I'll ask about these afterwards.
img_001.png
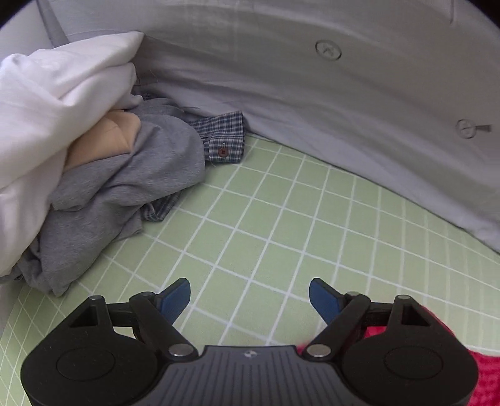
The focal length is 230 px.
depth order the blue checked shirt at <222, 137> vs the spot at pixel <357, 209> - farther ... The blue checked shirt at <222, 137>.
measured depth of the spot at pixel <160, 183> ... 0.24 m.
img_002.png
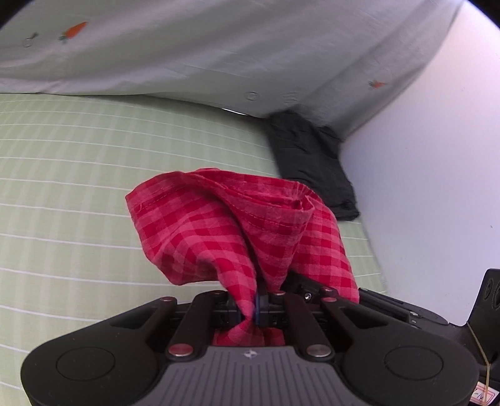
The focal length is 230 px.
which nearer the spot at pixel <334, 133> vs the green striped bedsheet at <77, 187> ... The green striped bedsheet at <77, 187>.
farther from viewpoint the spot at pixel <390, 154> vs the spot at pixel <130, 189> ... The spot at pixel <390, 154>.
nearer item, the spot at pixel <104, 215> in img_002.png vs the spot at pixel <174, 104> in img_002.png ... The spot at pixel <104, 215> in img_002.png.
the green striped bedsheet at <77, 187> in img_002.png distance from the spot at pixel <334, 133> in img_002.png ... 0.61 m.
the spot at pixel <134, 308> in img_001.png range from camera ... 0.08 m.
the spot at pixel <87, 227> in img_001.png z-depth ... 0.20 m.
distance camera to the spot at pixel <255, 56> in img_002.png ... 0.37 m.
